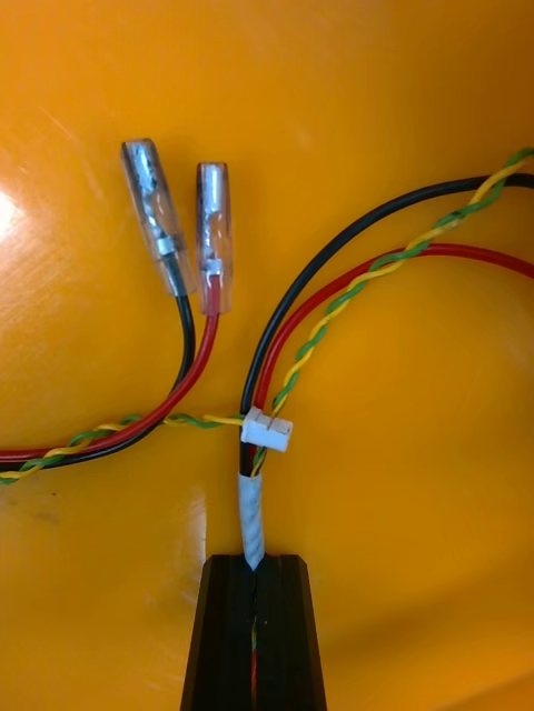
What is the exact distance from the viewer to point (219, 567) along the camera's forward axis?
9.6 cm

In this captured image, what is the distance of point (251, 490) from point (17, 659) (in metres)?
0.078

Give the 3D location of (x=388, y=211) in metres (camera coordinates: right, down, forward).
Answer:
(0.022, -0.024, 0.072)

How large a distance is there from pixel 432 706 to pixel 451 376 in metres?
0.102

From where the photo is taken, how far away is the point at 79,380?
8.0cm

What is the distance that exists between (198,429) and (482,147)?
0.229 feet

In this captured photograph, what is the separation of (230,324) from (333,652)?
92mm

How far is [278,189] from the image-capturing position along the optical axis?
7.1 cm

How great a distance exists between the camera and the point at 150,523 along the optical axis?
9.4 cm

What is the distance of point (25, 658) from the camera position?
0.107 m

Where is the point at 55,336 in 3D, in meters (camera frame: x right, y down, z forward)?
(-0.036, -0.003, 0.077)

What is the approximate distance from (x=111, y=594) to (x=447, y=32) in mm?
126

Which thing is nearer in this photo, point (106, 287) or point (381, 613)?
point (106, 287)

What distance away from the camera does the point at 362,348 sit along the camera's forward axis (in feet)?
0.270

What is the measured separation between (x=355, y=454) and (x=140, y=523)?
1.88 inches

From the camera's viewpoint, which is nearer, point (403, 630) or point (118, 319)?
point (118, 319)

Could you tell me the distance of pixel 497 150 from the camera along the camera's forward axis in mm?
71

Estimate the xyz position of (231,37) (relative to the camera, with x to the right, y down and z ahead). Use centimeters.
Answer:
(-0.4, -4.6, 6.3)

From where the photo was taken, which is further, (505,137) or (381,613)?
(381,613)

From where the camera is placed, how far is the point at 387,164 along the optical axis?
7.1 cm

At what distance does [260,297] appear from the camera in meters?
0.078
